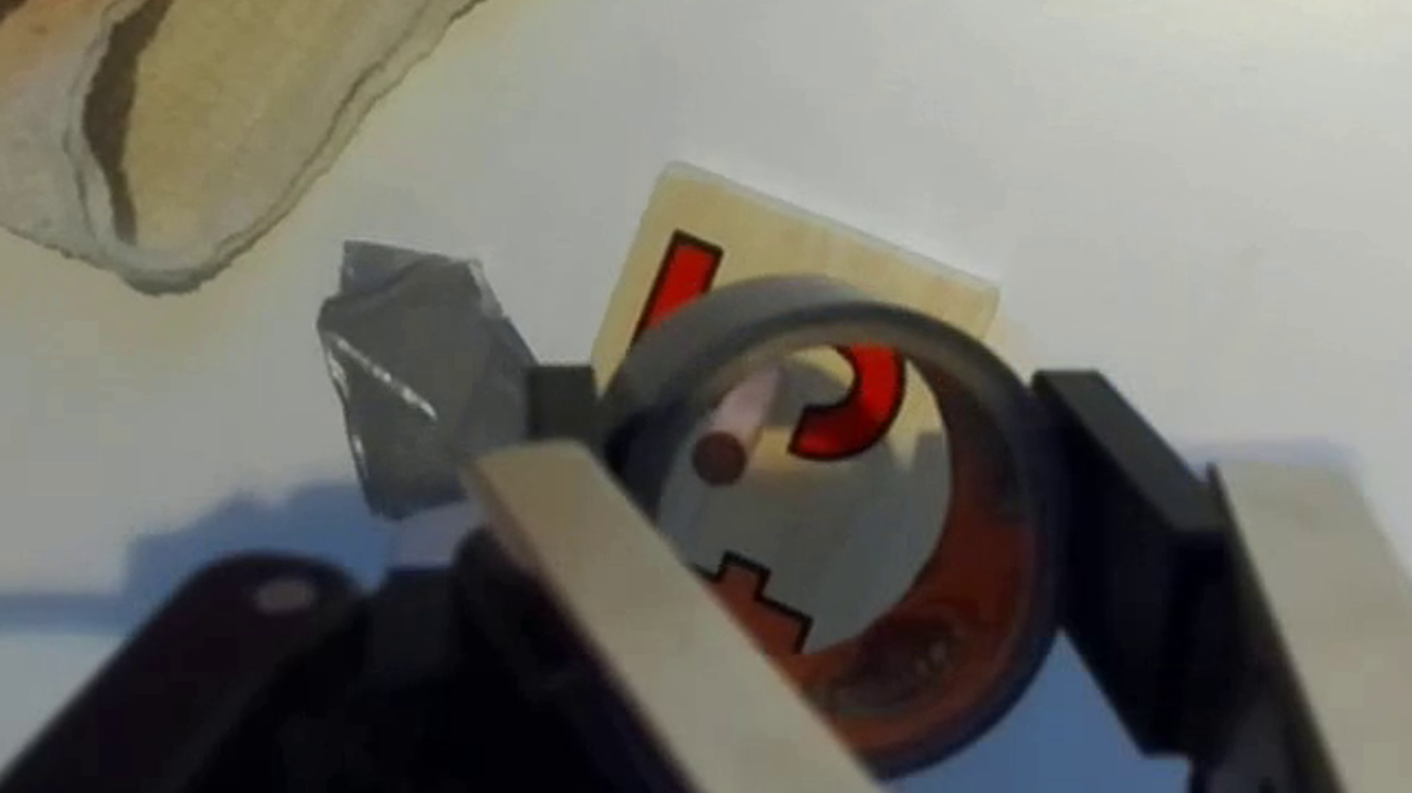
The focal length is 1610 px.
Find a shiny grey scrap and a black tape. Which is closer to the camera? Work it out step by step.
Shiny grey scrap: pixel (422, 376), depth ≈ 27.0 cm
Black tape: pixel (1000, 541), depth ≈ 16.6 cm
Depths: 16.6 < 27.0
Answer: black tape
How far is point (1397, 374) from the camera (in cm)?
23.2
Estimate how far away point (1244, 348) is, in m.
0.237
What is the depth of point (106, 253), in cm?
26.5
